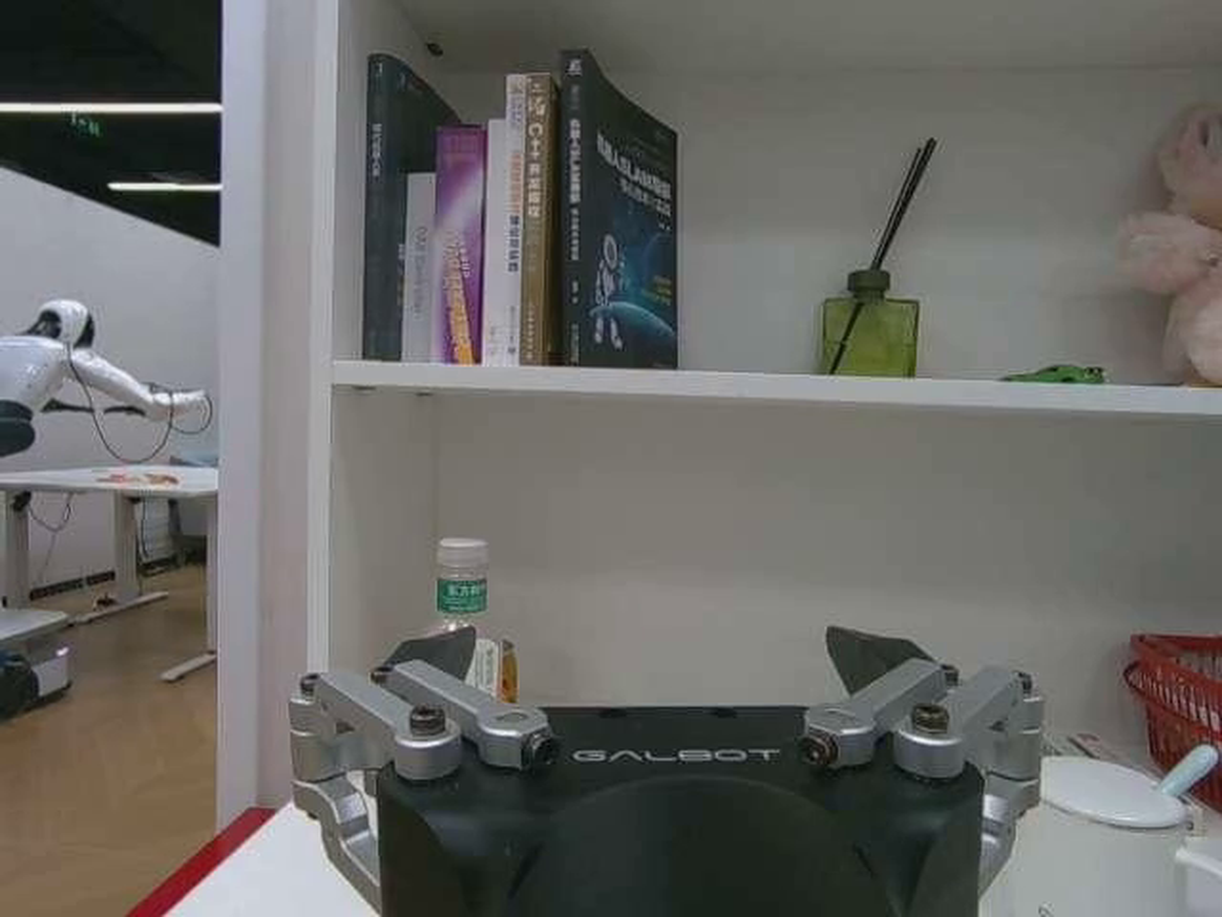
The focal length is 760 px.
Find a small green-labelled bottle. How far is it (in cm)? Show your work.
Location: (867, 325)
Edges: (821, 321), (916, 324)
Apparent size = sqrt((916 - 821)**2 + (324 - 321)**2) = 95 px
Actual size ~ 9.0 cm
Depth = focal length * actual size / apparent size = 760 * 9.0 / 95 = 72.0 cm
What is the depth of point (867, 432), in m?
0.769
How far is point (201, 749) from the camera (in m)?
2.335
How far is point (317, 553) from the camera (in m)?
0.511
